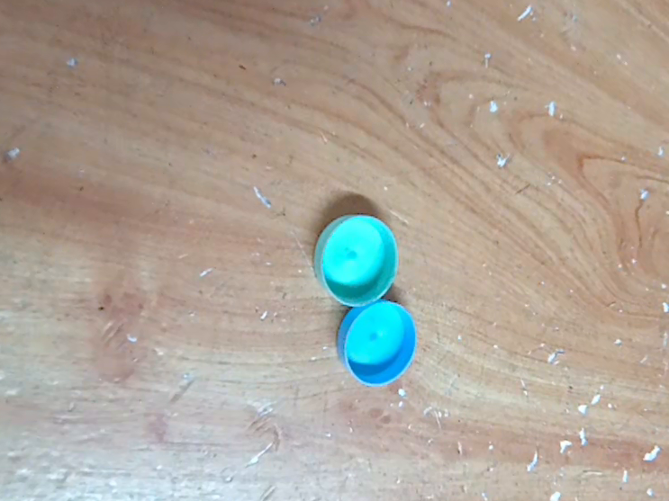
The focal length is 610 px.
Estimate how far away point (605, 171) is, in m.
0.243
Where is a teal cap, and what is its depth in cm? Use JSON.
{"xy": [357, 258], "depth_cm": 19.2}
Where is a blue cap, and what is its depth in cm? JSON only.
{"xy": [376, 344], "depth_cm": 20.2}
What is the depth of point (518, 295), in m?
0.233
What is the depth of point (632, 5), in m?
0.232
